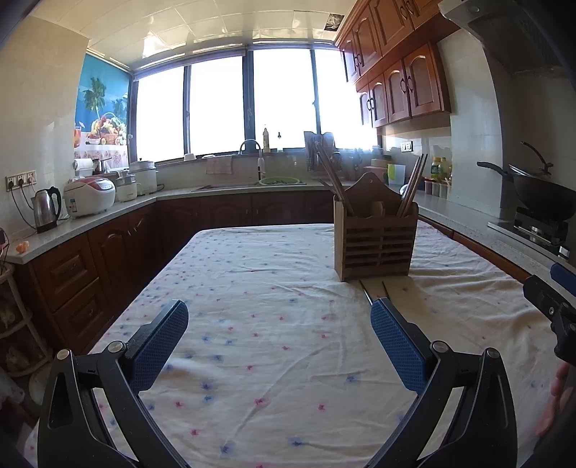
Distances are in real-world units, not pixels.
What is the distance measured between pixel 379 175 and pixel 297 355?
1.66m

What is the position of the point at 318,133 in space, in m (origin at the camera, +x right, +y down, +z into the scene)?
(0.384, -0.969, 1.906)

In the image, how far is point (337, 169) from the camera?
1708 millimetres

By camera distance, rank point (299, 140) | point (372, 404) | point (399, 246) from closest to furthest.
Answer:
1. point (372, 404)
2. point (399, 246)
3. point (299, 140)

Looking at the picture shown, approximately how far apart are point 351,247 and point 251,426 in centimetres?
29.2

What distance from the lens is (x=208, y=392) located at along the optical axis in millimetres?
168

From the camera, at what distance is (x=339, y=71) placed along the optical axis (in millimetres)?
1715

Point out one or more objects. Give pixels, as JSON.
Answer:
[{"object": "sink", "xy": [248, 185]}, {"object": "kettle", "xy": [46, 210]}]

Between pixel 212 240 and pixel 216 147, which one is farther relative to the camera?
pixel 216 147

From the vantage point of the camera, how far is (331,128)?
6.257 ft

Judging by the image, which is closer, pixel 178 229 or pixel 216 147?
pixel 178 229

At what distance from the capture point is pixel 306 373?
0.19 m

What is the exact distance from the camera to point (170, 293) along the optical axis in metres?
0.34

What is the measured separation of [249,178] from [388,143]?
1.34 metres

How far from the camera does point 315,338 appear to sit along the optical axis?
0.24m

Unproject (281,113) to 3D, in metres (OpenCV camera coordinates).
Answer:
(0.040, -1.167, 1.876)

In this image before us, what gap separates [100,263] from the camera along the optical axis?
2.687ft

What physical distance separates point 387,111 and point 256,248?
1414 mm
